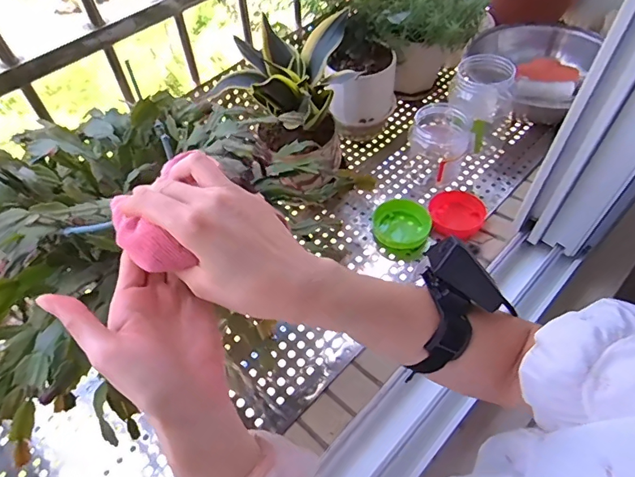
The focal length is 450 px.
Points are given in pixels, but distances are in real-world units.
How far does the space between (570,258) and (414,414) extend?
1.098 feet

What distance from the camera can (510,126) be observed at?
892 millimetres

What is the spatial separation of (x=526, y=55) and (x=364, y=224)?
564 millimetres

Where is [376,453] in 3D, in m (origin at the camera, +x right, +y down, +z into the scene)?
(0.063, 0.230, 0.483)

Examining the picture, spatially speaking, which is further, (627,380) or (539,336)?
(539,336)

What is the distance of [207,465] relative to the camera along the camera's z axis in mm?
296

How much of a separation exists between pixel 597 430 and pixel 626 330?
7.5 cm

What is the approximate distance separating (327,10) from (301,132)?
8.90 inches

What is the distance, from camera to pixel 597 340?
0.325 m

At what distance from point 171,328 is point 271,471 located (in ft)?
0.398

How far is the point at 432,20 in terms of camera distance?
76.7 centimetres

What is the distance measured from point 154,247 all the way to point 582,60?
988 millimetres

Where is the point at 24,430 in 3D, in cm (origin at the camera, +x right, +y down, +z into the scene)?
(-25.7, 16.8, 39.5)

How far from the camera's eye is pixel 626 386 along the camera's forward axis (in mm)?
307

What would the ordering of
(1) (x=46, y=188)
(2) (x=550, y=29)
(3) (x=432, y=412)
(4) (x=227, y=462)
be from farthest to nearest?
1. (2) (x=550, y=29)
2. (3) (x=432, y=412)
3. (1) (x=46, y=188)
4. (4) (x=227, y=462)

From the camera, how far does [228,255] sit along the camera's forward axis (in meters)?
0.297

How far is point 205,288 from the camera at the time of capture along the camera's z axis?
1.026ft

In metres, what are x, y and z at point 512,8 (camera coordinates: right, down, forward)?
(0.461, -0.544, 1.068)

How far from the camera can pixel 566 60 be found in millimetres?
946

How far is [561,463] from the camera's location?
0.317 meters

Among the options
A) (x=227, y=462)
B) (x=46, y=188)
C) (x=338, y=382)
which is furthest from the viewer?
(x=338, y=382)

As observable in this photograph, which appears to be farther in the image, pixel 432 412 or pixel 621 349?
pixel 432 412

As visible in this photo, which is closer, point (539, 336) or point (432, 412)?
point (539, 336)
